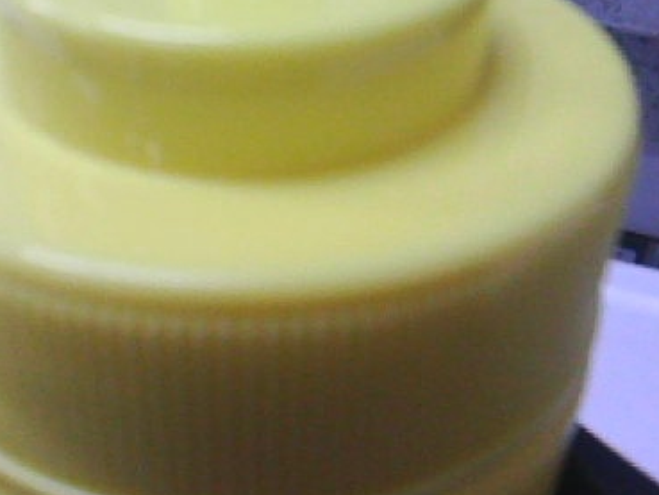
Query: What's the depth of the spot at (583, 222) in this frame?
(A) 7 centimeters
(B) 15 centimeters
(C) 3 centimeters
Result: A
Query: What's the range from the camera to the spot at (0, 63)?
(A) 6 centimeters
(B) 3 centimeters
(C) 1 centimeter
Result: A
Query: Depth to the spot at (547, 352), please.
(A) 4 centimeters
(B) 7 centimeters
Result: B
